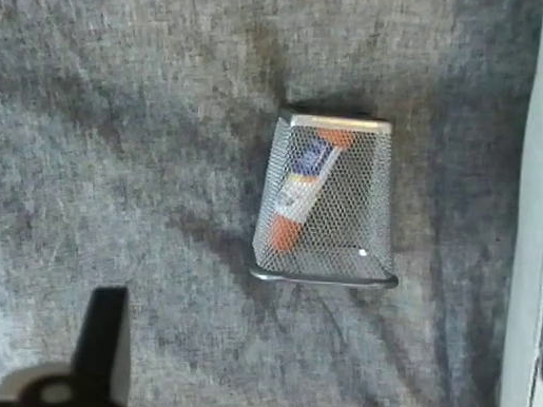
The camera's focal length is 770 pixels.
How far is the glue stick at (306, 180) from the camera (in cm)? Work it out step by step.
Physical size ≈ 9.7 cm
Edge pixels: (271, 244), (335, 129)
Size in pixels = √((335 - 271)² + (244 - 129)²) = 132 px
Distance = focal length · physical size / size in pixels = 770 · 9.7 / 132 = 56.6 cm
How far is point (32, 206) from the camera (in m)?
0.570
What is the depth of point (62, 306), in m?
0.608
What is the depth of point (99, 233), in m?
0.581
